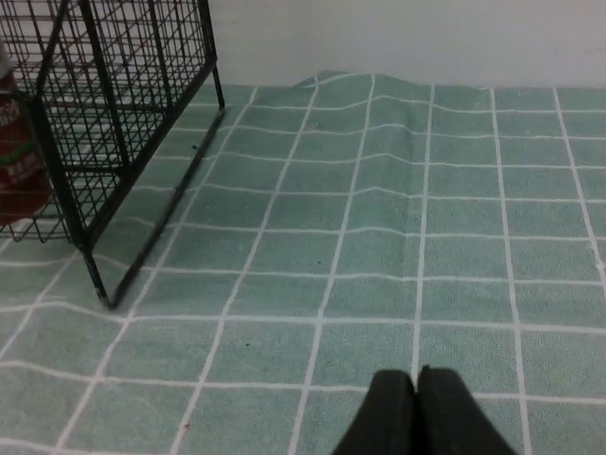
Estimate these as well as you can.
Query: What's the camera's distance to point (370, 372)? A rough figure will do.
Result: about 33 centimetres
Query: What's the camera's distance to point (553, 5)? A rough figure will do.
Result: about 52 centimetres
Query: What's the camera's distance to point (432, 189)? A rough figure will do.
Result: about 45 centimetres
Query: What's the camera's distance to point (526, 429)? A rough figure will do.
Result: about 29 centimetres
